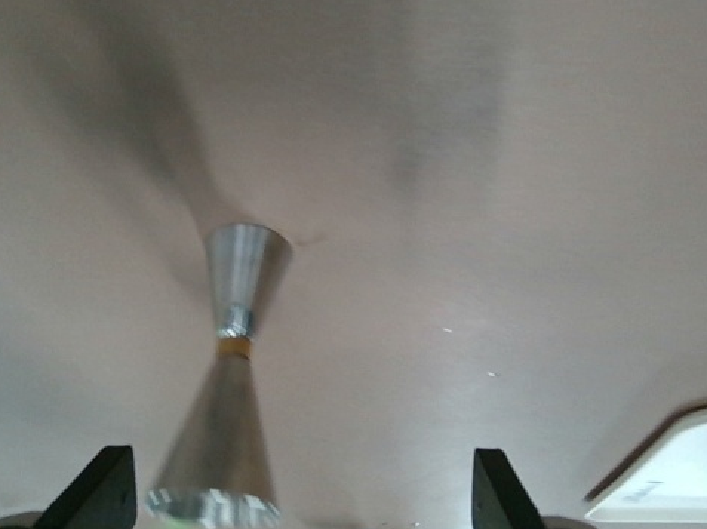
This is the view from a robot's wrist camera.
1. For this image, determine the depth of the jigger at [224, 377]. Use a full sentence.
From where the picture was taken, the jigger at [224, 377] is about 219 millimeters away.
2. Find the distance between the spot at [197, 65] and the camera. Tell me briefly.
The depth of the spot at [197, 65] is 185 millimeters.
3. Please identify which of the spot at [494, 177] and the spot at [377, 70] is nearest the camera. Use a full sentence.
Between the spot at [494, 177] and the spot at [377, 70], the one more in the foreground is the spot at [377, 70].
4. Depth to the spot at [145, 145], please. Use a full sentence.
The estimated depth of the spot at [145, 145] from the camera is 214 millimeters.
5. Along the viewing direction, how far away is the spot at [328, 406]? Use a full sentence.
From where the picture was taken, the spot at [328, 406] is about 416 millimeters away.
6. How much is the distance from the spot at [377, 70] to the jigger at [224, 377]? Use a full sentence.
The real-world distance between the spot at [377, 70] and the jigger at [224, 377] is approximately 125 millimeters.
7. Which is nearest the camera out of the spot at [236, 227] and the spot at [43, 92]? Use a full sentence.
Of the spot at [236, 227] and the spot at [43, 92], the one in front from the camera's view is the spot at [43, 92].
